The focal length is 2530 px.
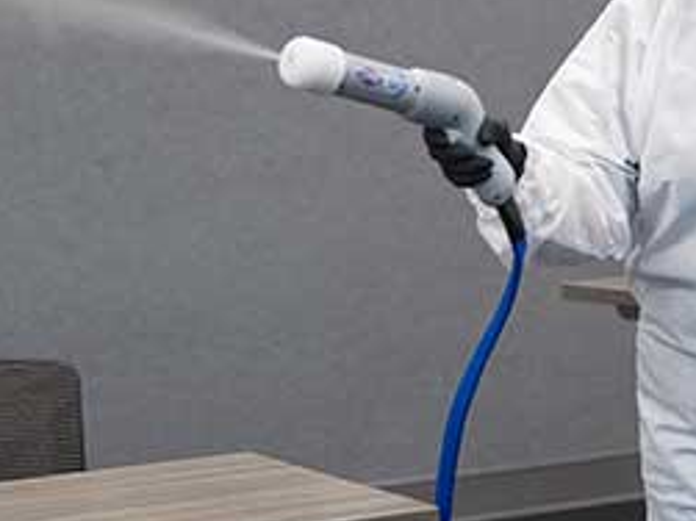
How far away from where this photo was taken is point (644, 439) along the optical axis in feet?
10.2

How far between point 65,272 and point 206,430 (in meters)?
0.55

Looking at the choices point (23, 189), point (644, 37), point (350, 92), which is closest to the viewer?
point (350, 92)

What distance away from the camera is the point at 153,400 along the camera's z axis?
627 centimetres

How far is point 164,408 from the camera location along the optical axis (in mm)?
6282

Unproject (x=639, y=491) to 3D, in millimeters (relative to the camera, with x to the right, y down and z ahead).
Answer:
(795, 632, 6899)

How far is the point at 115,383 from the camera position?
20.4ft

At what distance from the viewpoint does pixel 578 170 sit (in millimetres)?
2958

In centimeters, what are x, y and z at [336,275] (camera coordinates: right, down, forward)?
(-3, 4, 647)

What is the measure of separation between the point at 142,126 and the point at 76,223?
294mm

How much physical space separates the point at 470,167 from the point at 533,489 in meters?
4.10

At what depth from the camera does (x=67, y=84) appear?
6.11 meters

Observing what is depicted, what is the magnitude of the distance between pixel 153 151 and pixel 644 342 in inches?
127

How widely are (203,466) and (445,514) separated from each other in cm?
66

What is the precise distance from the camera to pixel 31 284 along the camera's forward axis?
6.10m

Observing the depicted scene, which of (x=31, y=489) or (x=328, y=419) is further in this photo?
(x=328, y=419)

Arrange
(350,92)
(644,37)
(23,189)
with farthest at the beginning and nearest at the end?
(23,189), (644,37), (350,92)

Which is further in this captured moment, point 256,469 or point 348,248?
point 348,248

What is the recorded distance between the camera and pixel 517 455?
6.73m

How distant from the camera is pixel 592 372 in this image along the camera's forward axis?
22.4ft

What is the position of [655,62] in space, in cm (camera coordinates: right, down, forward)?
(37, -24, 303)

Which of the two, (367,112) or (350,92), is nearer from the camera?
(350,92)

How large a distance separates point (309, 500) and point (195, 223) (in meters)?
3.17
